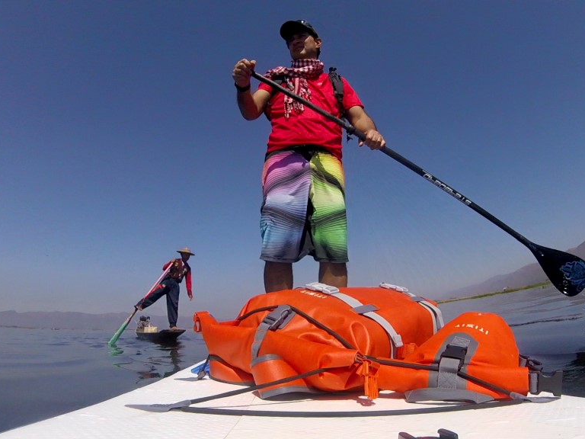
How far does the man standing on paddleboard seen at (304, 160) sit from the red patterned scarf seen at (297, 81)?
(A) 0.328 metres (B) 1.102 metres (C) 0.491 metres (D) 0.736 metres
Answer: C
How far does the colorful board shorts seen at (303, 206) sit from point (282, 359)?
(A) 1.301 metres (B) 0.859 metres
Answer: B
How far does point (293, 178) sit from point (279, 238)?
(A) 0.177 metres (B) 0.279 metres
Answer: B
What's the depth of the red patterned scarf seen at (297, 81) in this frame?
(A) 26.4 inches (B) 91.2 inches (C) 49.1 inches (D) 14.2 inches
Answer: B
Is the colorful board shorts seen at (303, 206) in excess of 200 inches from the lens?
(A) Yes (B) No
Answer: B
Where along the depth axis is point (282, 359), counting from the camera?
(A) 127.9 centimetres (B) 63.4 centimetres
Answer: A
